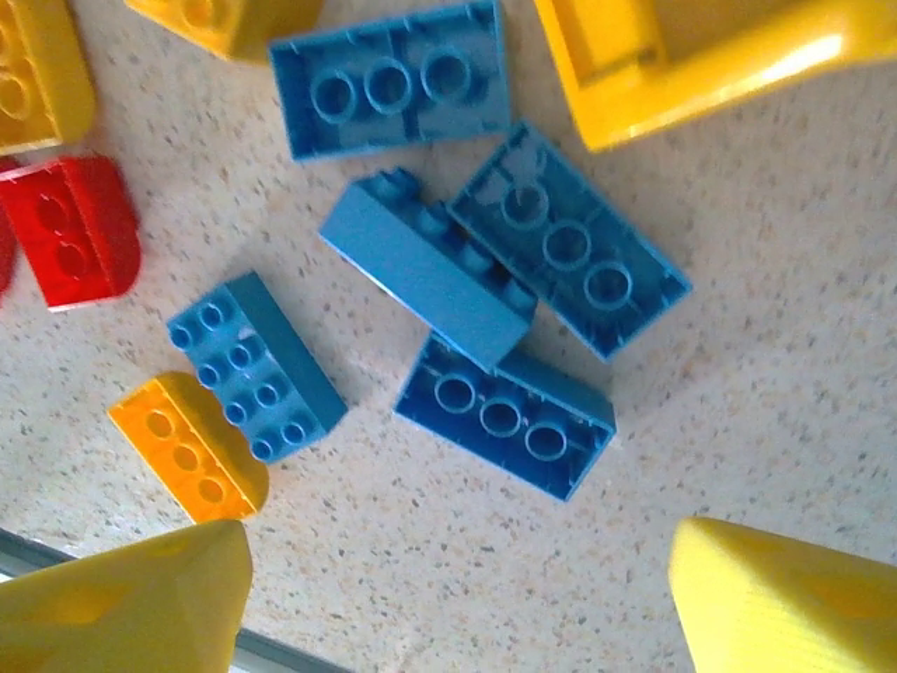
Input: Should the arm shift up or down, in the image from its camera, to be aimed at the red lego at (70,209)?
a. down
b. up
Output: b
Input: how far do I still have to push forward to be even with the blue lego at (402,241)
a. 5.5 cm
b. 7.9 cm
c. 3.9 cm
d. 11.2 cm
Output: b
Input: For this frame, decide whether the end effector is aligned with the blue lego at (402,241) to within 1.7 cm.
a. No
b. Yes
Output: a
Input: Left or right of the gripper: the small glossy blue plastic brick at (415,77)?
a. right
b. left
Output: b
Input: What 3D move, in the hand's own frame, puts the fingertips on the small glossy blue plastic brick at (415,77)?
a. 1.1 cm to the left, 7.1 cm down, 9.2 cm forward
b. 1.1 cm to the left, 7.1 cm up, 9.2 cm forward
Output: b
